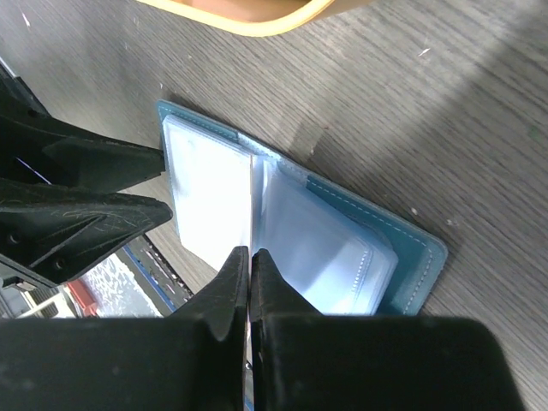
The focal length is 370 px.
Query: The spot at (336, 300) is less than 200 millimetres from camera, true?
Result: yes
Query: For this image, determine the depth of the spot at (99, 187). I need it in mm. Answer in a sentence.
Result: The camera sees the spot at (99, 187) at a depth of 233 millimetres.
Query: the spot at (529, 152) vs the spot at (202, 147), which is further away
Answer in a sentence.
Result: Of the spot at (529, 152) and the spot at (202, 147), the one sitting further away is the spot at (202, 147).
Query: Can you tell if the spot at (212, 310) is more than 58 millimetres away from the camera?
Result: yes
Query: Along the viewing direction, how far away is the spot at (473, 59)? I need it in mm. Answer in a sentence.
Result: The photo places the spot at (473, 59) at a depth of 95 millimetres.
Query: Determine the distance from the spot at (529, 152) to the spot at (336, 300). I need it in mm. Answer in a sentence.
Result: The spot at (336, 300) lies at a distance from the spot at (529, 152) of about 91 millimetres.
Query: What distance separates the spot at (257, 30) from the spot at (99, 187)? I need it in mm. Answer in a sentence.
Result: The Euclidean distance from the spot at (257, 30) to the spot at (99, 187) measures 190 millimetres.
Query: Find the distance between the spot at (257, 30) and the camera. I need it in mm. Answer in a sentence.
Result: From the viewpoint of this photo, the spot at (257, 30) is 80 millimetres away.
